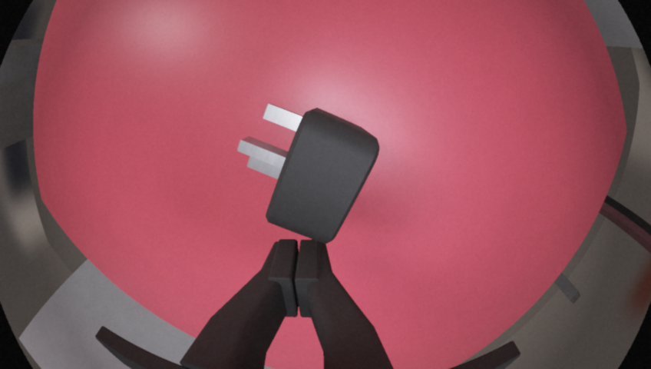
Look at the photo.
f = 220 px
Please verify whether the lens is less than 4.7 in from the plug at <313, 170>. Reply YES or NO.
YES
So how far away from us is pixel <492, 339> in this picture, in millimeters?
approximately 197 mm
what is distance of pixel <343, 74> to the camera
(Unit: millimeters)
approximately 87 mm
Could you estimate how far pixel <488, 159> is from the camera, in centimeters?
approximately 10.0 cm
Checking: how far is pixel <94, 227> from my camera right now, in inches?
approximately 4.9 in
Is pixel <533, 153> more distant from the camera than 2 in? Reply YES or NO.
YES
